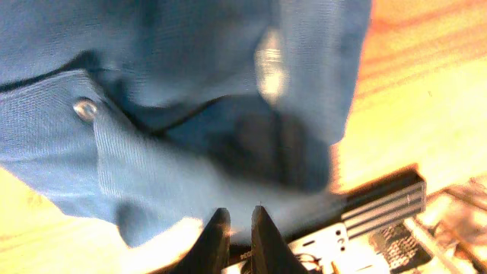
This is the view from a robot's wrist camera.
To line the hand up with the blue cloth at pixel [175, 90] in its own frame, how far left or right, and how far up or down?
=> 4.9 cm left; 2.6 cm up
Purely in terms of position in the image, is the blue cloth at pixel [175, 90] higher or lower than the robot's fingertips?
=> Higher
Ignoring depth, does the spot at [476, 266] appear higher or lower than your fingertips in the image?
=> Lower
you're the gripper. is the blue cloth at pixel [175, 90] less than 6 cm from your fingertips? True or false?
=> False
